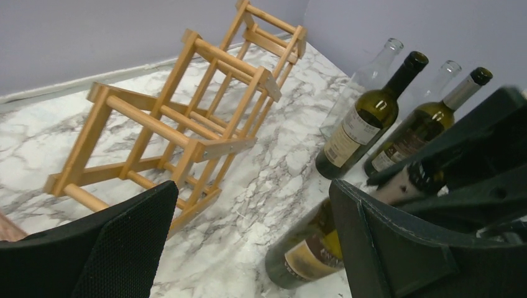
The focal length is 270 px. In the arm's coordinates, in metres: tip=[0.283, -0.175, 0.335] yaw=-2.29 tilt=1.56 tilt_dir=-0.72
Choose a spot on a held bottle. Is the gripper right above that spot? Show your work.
Held bottle: at (311, 248)
Going straight down, the gripper lands: below the image
Error right in the image ≈ 0.098 m
Error up in the image ≈ 0.025 m
Image right, in the arm's axes = (cos(yaw), sin(yaw)) = (cos(-2.29), sin(-2.29)) = (-0.659, -0.752)
Image up, in the arm's axes = (-sin(yaw), cos(yaw)) = (0.752, -0.659)
Move = error right × image right + error up × image up = 0.098 × (-0.659, -0.752) + 0.025 × (0.752, -0.659) = (-0.046, -0.090) m
Goal = tip + move = (0.283, -0.175) + (-0.046, -0.090) = (0.237, -0.265) m
Distance to move = √((-0.046)² + (-0.090)²) = 0.101 m
Lined up (within 0.02 m)? 0.101 ≥ 0.02, so no
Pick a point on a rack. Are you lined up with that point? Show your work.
Rack: at (187, 124)
Going straight down, the gripper lands: below the image
Error right in the image ≈ -0.062 m
Error up in the image ≈ 0.183 m
Image right, in the arm's axes = (cos(yaw), sin(yaw)) = (cos(-2.29), sin(-2.29)) = (-0.659, -0.752)
Image up, in the arm's axes = (-sin(yaw), cos(yaw)) = (0.752, -0.659)
Move = error right × image right + error up × image up = -0.062 × (-0.659, -0.752) + 0.183 × (0.752, -0.659) = (0.178, -0.074) m
Goal = tip + move = (0.283, -0.175) + (0.178, -0.074) = (0.461, -0.249) m
Distance to move = √(0.178² + (-0.074)²) = 0.193 m
Lined up (within 0.02 m)? 0.193 ≥ 0.02, so no
